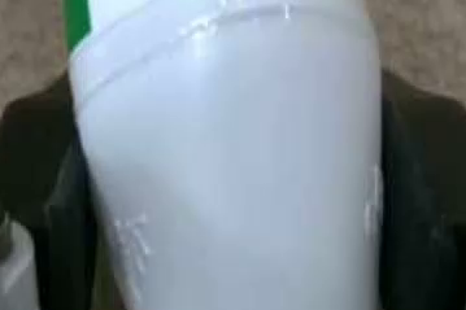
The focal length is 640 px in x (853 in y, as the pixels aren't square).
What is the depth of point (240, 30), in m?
0.09
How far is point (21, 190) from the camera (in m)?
0.09
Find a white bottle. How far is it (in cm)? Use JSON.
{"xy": [226, 57], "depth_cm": 9.0}
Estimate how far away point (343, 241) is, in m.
0.09
